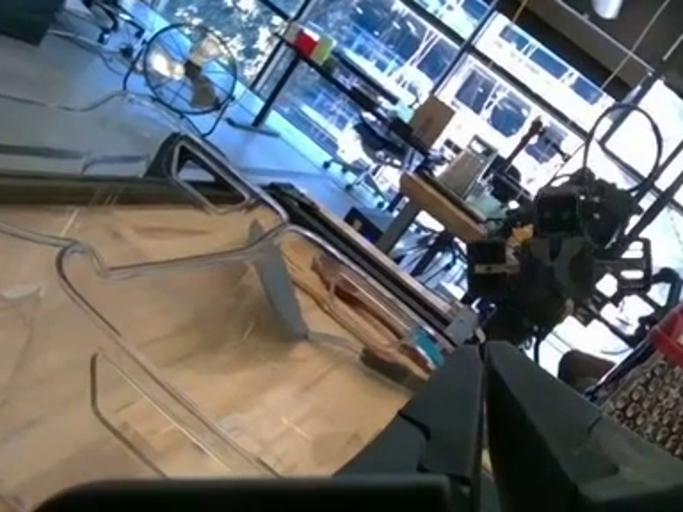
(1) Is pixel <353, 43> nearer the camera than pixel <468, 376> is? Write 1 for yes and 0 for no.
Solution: 0
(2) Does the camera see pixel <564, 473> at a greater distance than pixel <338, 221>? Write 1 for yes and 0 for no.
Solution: 0
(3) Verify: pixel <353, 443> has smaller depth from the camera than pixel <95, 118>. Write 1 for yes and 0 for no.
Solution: 1
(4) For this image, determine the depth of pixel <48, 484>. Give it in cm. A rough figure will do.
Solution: 28 centimetres.
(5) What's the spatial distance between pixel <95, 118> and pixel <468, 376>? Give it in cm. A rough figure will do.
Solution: 340 centimetres.
